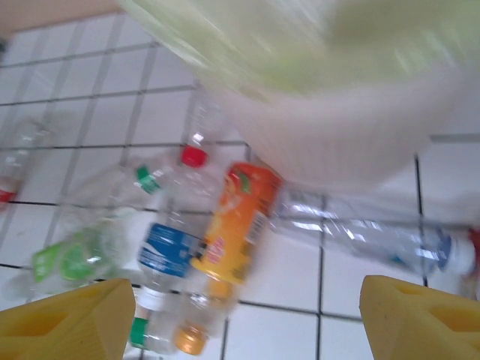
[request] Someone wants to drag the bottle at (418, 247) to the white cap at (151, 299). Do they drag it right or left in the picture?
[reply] Left.
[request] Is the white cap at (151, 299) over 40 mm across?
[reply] No.
